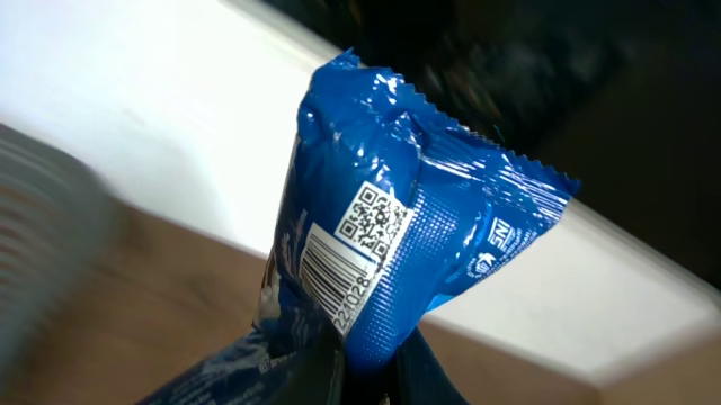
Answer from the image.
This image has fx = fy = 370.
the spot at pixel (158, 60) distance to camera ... 42.8 cm
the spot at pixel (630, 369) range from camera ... 95.5 cm
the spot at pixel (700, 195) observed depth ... 71.0 cm
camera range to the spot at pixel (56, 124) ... 47.7 cm
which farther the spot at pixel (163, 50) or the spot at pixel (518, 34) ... the spot at pixel (518, 34)
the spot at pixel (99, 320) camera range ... 46.4 cm
